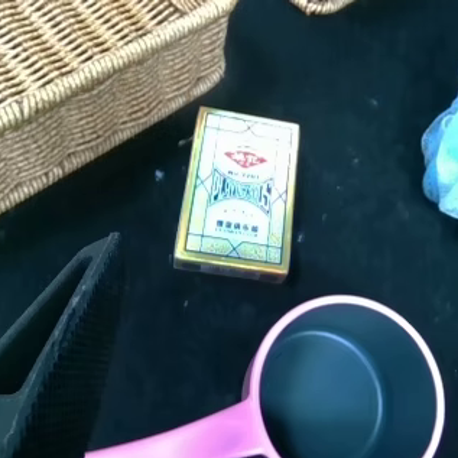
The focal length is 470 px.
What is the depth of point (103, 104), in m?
0.238
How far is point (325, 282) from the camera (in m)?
0.270
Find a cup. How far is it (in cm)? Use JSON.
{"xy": [346, 398], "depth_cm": 24.9}
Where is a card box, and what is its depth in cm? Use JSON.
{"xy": [239, 191], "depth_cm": 25.8}
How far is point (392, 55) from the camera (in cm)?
33.8
